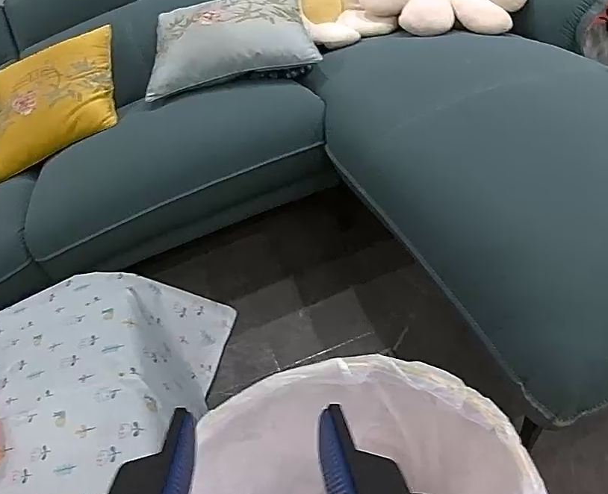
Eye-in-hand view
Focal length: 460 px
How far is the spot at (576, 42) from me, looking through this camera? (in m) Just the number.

1.035

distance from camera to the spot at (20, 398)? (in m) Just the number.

0.389

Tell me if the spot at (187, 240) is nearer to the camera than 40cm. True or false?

false

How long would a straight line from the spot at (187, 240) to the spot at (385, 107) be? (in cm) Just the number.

51.6

